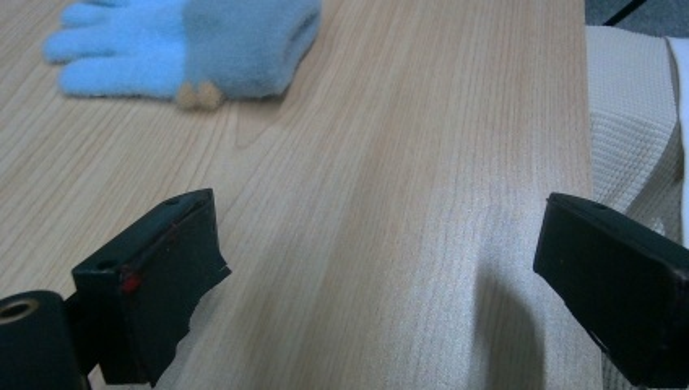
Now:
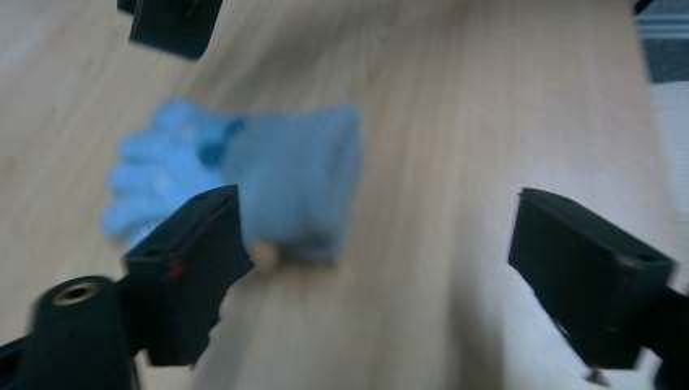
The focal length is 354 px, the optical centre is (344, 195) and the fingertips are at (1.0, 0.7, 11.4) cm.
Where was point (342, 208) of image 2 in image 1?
[293, 70]
